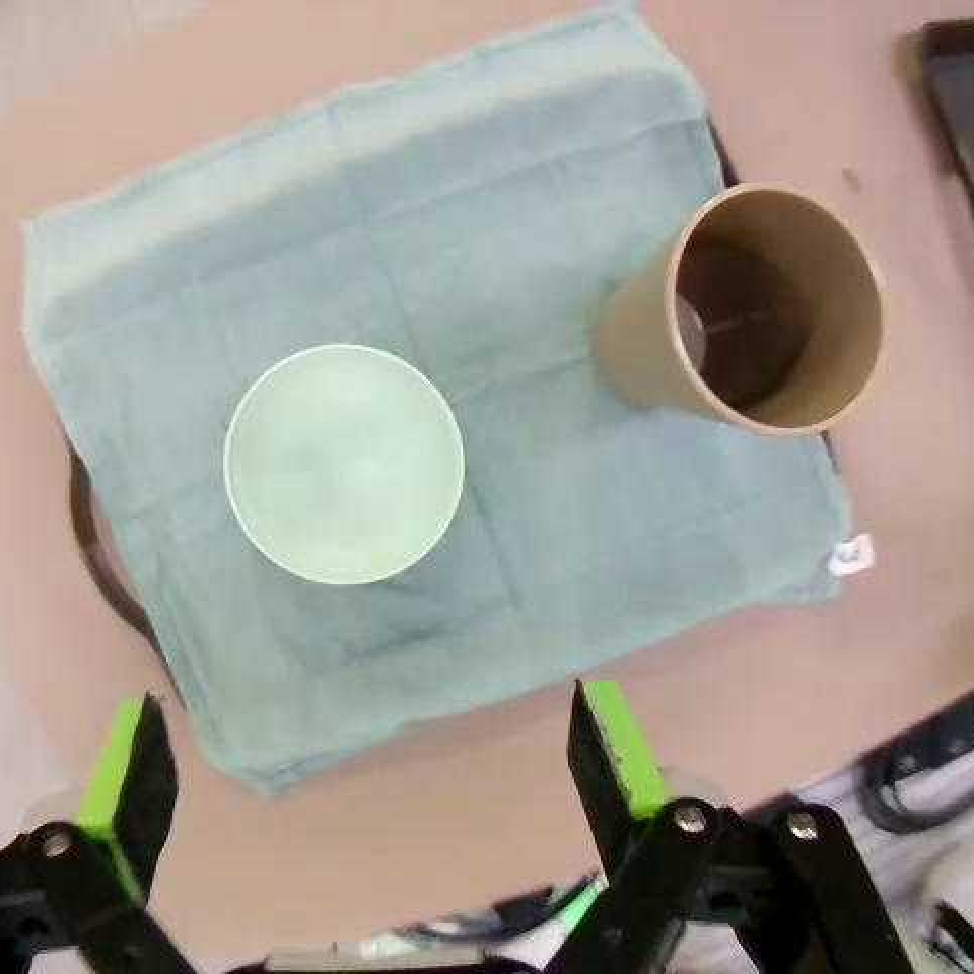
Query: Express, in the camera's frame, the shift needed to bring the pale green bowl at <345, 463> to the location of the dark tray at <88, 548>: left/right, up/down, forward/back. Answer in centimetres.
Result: left by 14.6; down by 4.7; back by 0.9
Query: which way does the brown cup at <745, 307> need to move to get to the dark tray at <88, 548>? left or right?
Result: left
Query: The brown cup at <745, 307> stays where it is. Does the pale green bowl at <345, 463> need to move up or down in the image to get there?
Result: up
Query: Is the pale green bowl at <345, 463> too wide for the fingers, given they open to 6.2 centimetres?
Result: Yes
